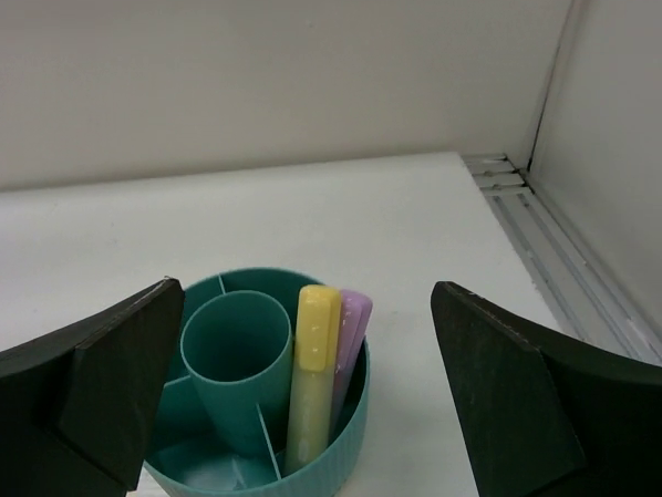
Q1. What is the Euclidean distance from the gripper fingertips to the yellow marker at pixel x=312, y=378?
Options: 6.7cm | 10.1cm
A1. 10.1cm

Q2. How distant is the teal container at pixel x=343, y=445 from the gripper fingertips?
Options: 11.8cm | 25.6cm
A2. 11.8cm

Q3. Is it a move to the right to line the TCP up with the purple marker at pixel x=350, y=327?
Options: Yes | No
A3. Yes

Q4. What is the depth gap between the gripper fingertips and the purple marker at pixel x=350, y=327, along the approach direction only?
Options: 3.7cm | 1.7cm | 0.4cm | 0.8cm
A4. 3.7cm

